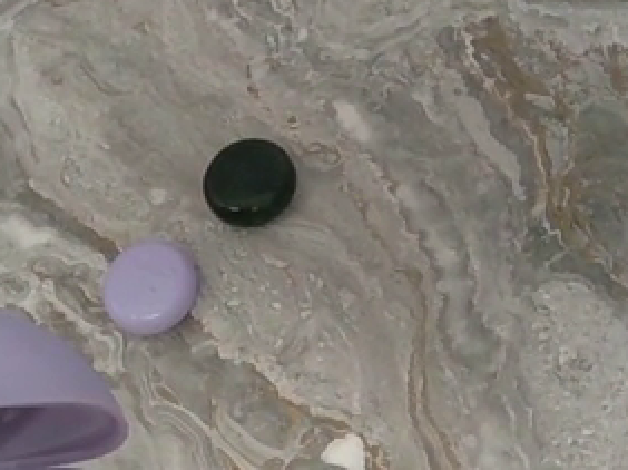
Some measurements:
Prompt: the small lilac disc located at (150, 284), width
Response: 1.9 in

Prompt: Distance of the small lilac disc located at (150, 284) from the lens?
Response: 17.3 in

